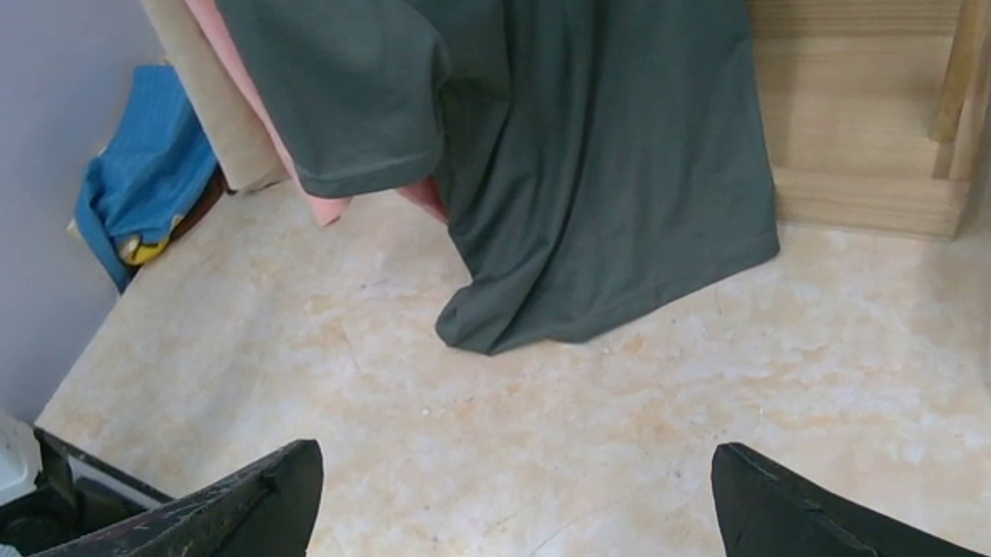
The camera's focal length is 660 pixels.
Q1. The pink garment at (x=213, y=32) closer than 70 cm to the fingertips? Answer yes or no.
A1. yes

